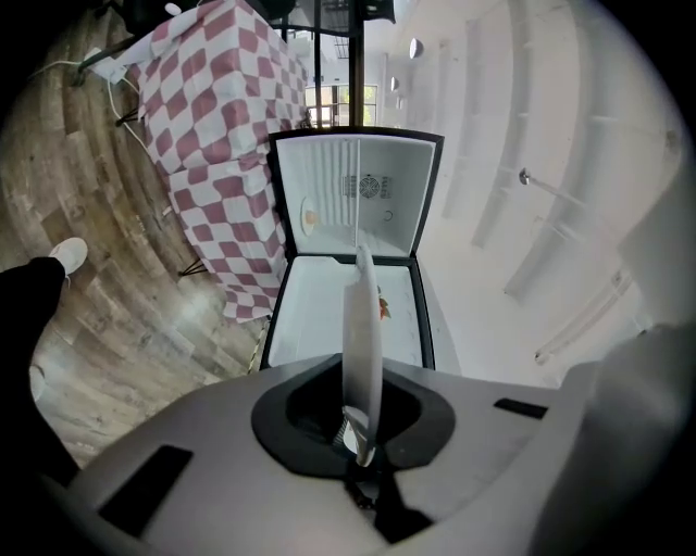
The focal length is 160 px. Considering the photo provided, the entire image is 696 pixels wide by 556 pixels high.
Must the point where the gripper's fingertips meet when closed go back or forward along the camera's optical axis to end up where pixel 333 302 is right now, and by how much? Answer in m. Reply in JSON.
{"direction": "forward", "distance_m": 0.347}

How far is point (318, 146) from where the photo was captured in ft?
1.622

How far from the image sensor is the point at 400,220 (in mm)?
651

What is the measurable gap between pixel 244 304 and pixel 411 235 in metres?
0.735

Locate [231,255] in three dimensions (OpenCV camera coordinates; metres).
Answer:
(-0.379, -0.065, 0.466)

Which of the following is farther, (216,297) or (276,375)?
(216,297)

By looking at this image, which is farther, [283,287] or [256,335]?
[256,335]

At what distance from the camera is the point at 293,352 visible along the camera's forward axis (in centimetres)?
36.5

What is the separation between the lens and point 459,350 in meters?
1.647

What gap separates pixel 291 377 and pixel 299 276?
0.431m

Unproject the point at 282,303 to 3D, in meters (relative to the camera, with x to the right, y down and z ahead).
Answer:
(-0.169, 0.072, 0.402)

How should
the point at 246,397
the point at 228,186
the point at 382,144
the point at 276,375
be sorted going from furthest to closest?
1. the point at 382,144
2. the point at 228,186
3. the point at 276,375
4. the point at 246,397

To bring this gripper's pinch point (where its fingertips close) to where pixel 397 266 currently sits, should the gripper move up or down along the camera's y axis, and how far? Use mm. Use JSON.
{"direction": "up", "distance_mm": 84}

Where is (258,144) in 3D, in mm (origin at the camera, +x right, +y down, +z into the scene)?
(-222, -326, 313)

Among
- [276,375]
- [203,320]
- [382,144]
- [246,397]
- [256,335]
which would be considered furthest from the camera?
[256,335]

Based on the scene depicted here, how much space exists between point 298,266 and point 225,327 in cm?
107.1

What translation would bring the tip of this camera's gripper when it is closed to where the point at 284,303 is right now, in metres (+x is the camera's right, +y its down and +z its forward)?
(-0.173, 0.019, 0.297)

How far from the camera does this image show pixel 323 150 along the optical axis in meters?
0.508

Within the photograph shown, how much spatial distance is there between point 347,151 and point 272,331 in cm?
62.8

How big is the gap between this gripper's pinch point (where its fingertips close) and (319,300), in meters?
0.361

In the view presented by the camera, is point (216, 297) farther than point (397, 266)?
Yes

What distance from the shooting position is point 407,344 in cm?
39.2

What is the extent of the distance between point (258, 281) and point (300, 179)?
387 millimetres

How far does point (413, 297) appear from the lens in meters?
0.472

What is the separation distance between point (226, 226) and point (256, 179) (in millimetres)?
162

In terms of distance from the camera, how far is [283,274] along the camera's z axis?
1.809 ft

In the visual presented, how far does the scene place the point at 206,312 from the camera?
2.871 ft
